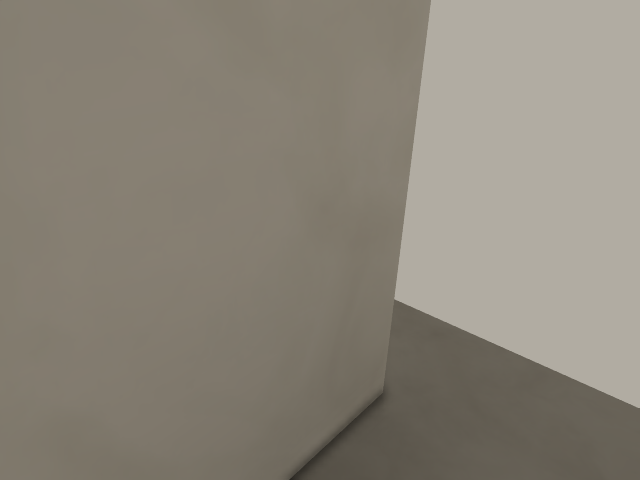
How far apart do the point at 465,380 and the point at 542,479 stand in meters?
0.321

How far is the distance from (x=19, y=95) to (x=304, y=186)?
0.435 metres

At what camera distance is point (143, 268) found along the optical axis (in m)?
0.631

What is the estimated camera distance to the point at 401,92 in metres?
0.956

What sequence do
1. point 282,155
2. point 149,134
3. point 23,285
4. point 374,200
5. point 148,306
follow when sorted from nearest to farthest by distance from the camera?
point 23,285 → point 149,134 → point 148,306 → point 282,155 → point 374,200

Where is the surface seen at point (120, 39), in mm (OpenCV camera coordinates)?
(-200, -201, 521)

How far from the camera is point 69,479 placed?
0.646 meters

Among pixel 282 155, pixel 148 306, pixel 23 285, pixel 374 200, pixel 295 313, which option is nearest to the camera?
pixel 23 285

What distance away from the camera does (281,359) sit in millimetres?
928

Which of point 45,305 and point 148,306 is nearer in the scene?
point 45,305

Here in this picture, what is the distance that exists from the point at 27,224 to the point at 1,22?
182 millimetres

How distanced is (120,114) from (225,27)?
168mm

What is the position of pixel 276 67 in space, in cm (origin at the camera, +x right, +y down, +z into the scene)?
(-5.8, -23.1, 69.6)

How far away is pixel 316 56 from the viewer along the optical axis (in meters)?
0.750

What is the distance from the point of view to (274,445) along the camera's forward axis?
39.53 inches

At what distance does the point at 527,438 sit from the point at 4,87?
1238 mm

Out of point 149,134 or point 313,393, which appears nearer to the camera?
point 149,134

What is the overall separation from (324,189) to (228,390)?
0.362 m

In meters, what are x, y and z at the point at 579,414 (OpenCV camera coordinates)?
(0.648, 0.436, 1.301)

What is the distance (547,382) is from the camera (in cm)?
140.3

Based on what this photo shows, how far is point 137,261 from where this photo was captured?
62.1cm

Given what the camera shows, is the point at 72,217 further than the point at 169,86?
No

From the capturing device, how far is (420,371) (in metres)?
1.422
